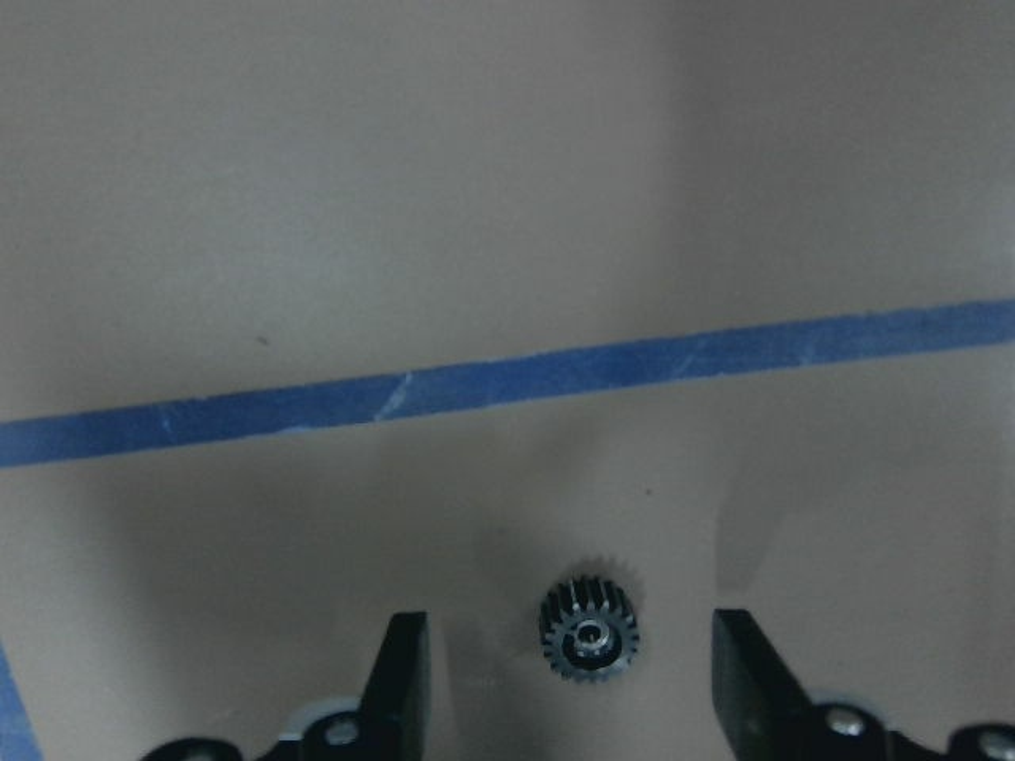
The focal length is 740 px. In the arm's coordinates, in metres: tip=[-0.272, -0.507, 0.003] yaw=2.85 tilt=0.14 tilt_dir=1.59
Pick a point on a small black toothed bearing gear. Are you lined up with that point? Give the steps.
Small black toothed bearing gear: at (590, 638)
Going straight down, the gripper lands at: (567, 639)
Gap right in the image ≈ 0.005 m
Gap up in the image ≈ -0.003 m
Image right, in the arm's axes = (cos(yaw), sin(yaw)) = (cos(2.85), sin(2.85)) = (-0.958, 0.287)
Image up, in the arm's axes = (-sin(yaw), cos(yaw)) = (-0.287, -0.958)
Move = gap right * image right + gap up * image up = 0.005 * (-0.958, 0.287) + (-0.003) * (-0.287, -0.958) = (-0.004, 0.004) m
Target = tip + move = (-0.272, -0.507) + (-0.004, 0.004) = (-0.276, -0.503) m
Length of the move = sqrt((-0.004)^2 + 0.004^2) = 0.006 m
Lined up (within 0.02 m)? 0.006 < 0.02, so yes
